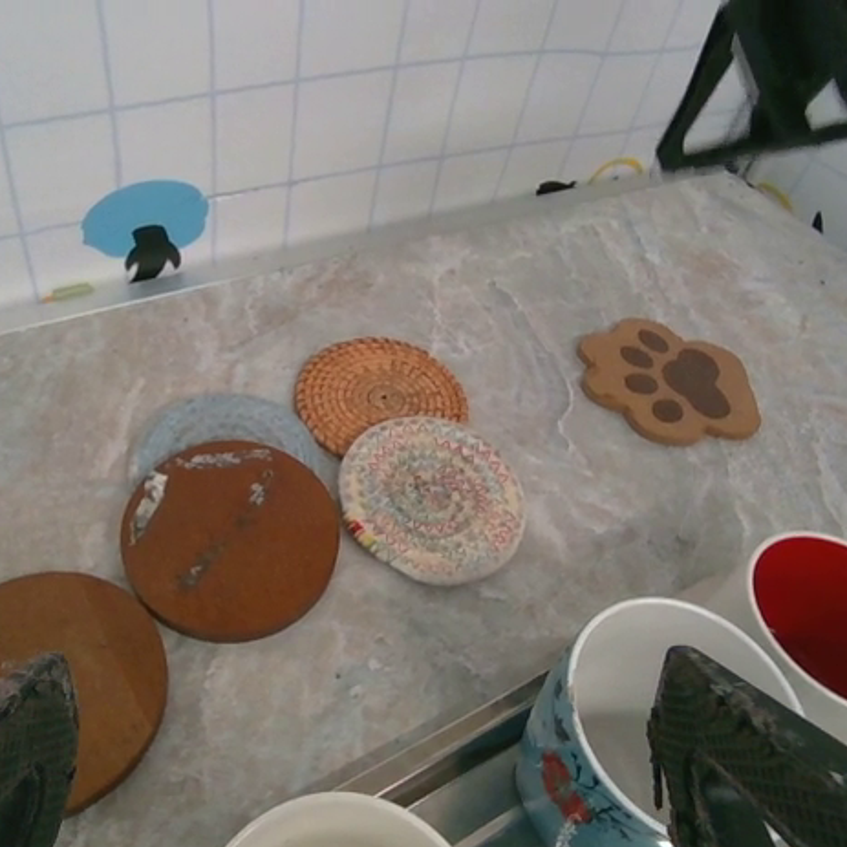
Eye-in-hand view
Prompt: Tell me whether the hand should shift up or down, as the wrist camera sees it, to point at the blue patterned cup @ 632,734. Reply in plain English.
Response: Camera frame says down.

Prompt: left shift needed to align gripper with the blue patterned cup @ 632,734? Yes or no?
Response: no

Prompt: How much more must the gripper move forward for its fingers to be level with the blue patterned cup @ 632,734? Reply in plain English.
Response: Close to 6.1 inches.

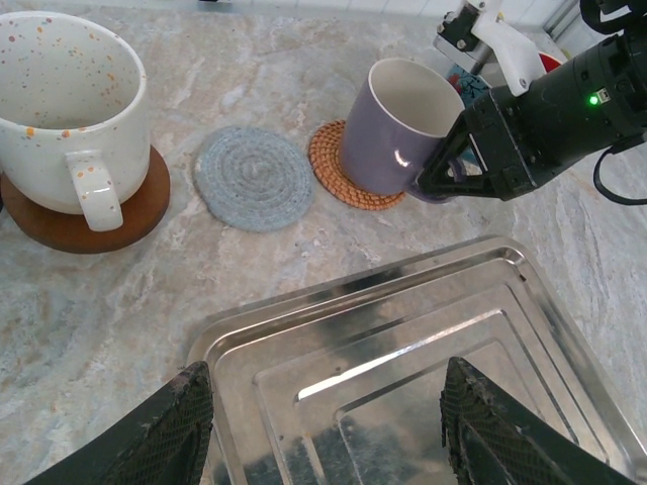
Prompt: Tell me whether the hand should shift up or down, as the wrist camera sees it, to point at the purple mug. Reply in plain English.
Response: Camera frame says up.

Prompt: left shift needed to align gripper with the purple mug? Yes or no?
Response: no

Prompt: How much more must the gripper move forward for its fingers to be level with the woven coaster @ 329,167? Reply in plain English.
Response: Close to 11.7 inches.

